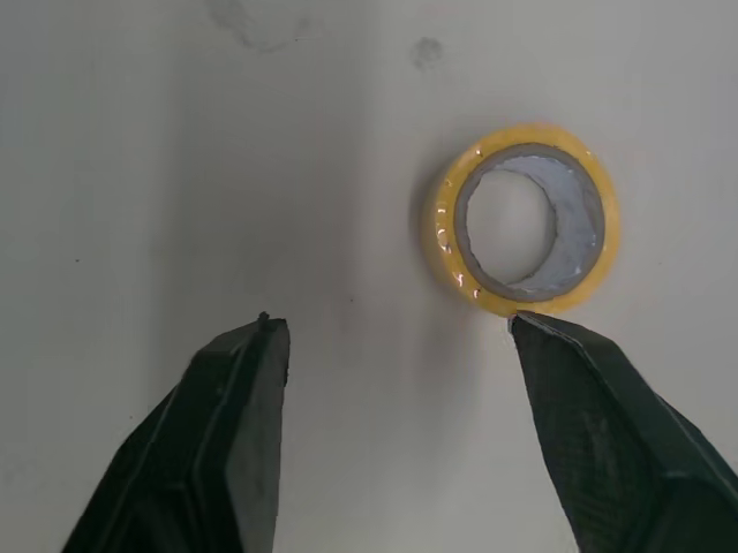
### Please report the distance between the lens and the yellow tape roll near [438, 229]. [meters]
around 0.099 m

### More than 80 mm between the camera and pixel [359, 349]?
yep

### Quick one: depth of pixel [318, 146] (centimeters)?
around 11.0 cm

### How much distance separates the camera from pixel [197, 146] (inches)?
around 4.2 in

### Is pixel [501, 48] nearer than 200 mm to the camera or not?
yep

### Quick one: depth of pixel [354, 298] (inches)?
around 4.5 in

